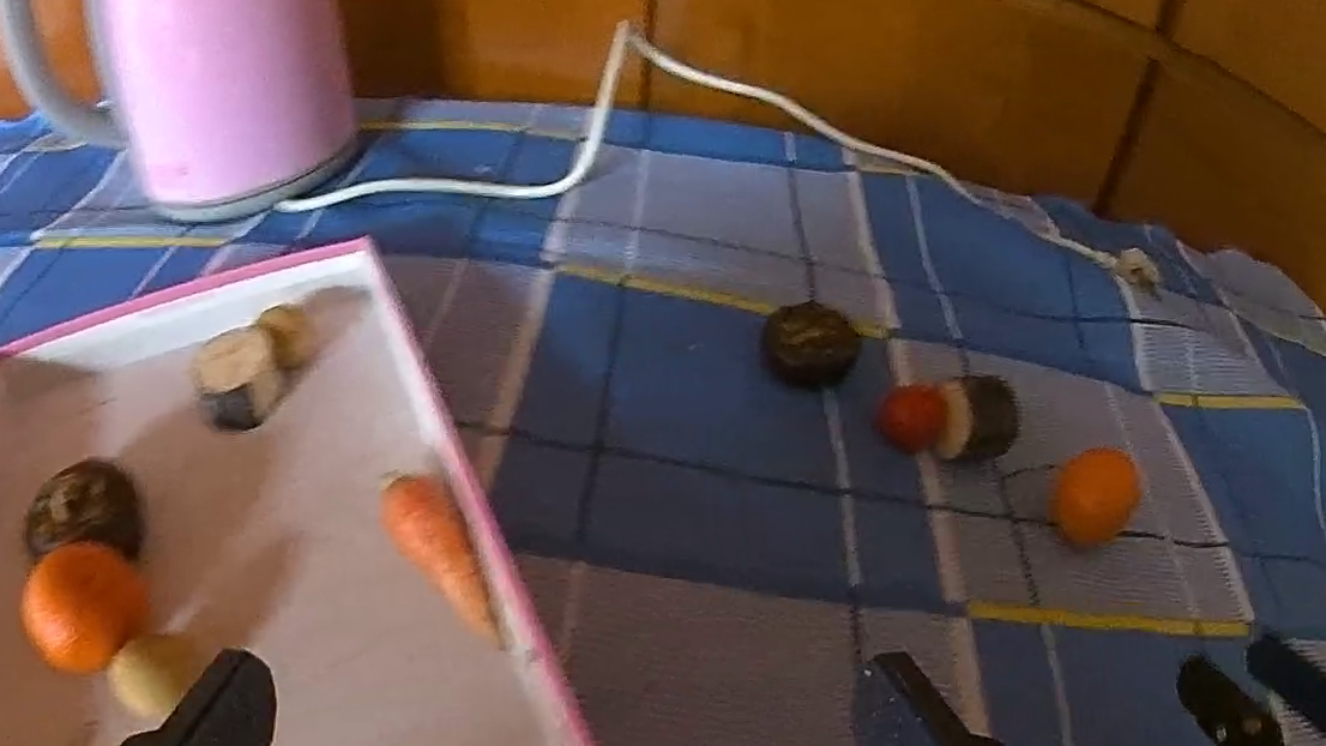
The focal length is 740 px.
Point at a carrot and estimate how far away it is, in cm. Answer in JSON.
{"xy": [437, 551], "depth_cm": 21.0}
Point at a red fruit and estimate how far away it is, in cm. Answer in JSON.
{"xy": [914, 416], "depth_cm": 26.8}
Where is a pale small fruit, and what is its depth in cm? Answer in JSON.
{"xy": [152, 673], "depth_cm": 17.0}
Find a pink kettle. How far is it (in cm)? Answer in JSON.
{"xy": [214, 10], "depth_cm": 29.7}
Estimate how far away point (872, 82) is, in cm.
44.5
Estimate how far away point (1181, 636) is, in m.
0.211
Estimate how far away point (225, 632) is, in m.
0.204
